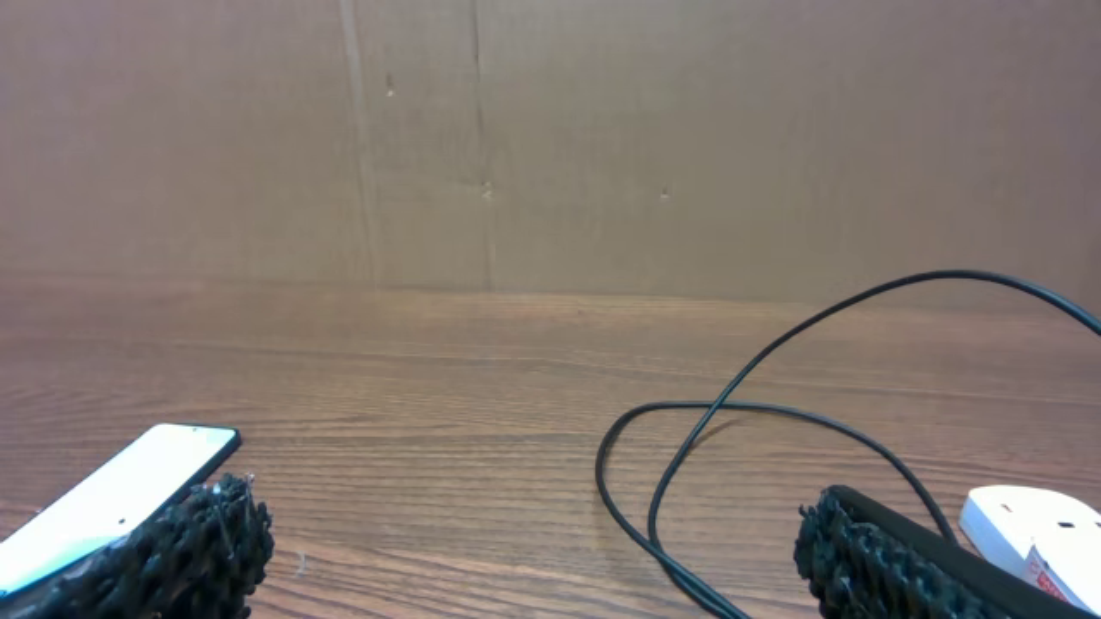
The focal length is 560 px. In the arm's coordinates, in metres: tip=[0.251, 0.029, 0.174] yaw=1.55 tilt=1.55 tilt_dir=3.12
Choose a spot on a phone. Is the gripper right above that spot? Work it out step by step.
Phone: at (147, 478)
Where the gripper would land: below the picture
Offset right in the picture ≈ -0.268 m
Offset up in the picture ≈ 0.206 m
Picture right, in the arm's axes = (cos(yaw), sin(yaw)) = (cos(1.55), sin(1.55)) = (0.021, 1.000)
Picture up, in the arm's axes = (-sin(yaw), cos(yaw)) = (-1.000, 0.021)
Move = offset right · picture right + offset up · picture up = -0.268 · (0.021, 1.000) + 0.206 · (-1.000, 0.021) = (-0.212, -0.264) m
Goal = tip + move = (0.251, 0.029) + (-0.212, -0.264) = (0.039, -0.235) m
Length of the move = √((-0.212)² + (-0.264)²) = 0.339 m
Lined up (within 0.02 m)? 0.339 ≥ 0.02, so no
